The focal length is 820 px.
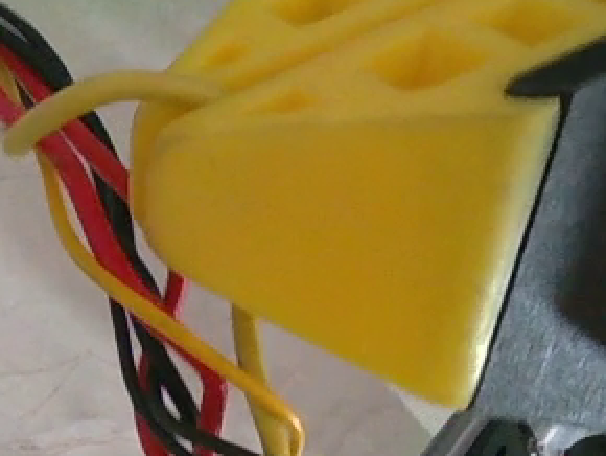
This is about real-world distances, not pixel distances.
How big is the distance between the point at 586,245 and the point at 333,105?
0.028 metres

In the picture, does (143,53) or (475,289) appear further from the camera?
(143,53)

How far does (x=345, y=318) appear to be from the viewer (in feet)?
0.270

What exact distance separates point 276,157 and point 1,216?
0.936 ft

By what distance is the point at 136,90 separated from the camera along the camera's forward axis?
8.8 cm

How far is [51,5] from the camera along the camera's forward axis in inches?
15.12

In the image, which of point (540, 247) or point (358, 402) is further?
point (358, 402)

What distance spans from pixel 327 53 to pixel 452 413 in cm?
46.9

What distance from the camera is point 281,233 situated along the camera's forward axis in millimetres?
80

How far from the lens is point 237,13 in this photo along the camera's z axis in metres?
0.099

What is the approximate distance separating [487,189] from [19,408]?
28.6 centimetres

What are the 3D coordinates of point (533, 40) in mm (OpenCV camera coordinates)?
(23, -19, 85)

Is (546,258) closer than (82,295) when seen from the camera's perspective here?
Yes

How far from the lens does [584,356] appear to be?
0.298 feet

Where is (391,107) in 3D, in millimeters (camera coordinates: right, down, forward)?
(8, -11, 75)

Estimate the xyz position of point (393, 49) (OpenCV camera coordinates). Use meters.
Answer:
(0.009, -0.018, 0.085)

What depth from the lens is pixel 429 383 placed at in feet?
0.271

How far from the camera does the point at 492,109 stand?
7.1 cm

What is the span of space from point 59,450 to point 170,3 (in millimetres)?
241

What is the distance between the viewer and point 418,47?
0.086 metres

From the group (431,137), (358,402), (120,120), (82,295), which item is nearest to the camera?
(431,137)

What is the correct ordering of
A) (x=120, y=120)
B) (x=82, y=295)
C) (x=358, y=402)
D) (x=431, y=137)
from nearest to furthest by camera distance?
1. (x=431, y=137)
2. (x=82, y=295)
3. (x=120, y=120)
4. (x=358, y=402)
